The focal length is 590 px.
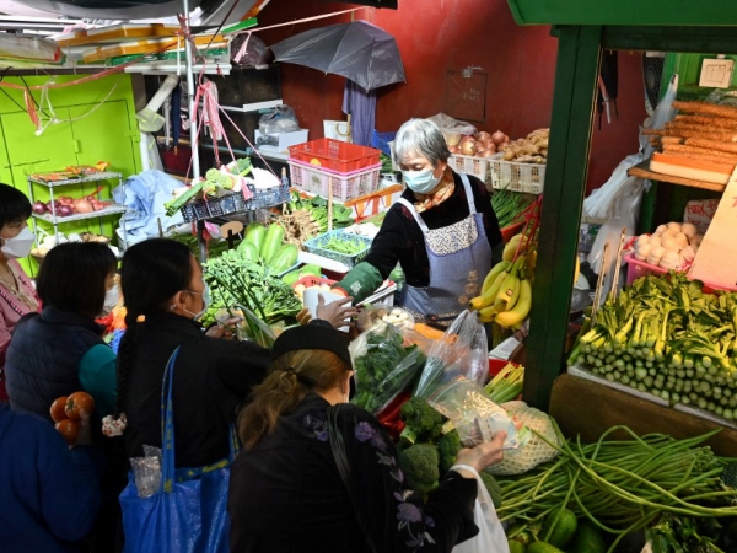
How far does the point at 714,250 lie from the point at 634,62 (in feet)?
10.0

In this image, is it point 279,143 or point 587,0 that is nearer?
point 587,0

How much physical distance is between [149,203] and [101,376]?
20.1ft

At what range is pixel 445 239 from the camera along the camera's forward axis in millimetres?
3447

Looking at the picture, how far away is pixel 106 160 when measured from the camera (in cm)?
910

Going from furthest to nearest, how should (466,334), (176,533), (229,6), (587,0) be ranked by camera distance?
(229,6)
(466,334)
(176,533)
(587,0)

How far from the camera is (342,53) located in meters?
7.28

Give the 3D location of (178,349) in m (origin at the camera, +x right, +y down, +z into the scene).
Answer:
(-0.68, 0.26, 2.16)

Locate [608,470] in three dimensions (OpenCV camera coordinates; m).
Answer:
(0.85, 0.68, 2.07)

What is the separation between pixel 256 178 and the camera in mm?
5913

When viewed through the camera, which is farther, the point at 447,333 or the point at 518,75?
the point at 518,75

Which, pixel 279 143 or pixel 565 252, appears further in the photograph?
pixel 279 143

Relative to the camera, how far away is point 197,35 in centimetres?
559

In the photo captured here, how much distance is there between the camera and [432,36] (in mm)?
7217

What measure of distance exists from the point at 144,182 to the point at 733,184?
7441 mm

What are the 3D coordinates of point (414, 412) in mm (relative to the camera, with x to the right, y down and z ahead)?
(163, 477, 2082)

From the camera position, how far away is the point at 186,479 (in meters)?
2.18

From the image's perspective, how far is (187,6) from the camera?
170 inches

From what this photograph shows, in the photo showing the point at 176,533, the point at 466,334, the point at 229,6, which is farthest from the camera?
the point at 229,6

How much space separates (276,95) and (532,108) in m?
4.08

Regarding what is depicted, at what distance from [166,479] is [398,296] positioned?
2.45 meters

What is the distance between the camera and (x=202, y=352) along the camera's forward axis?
2.16 meters

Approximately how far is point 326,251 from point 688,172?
313 cm
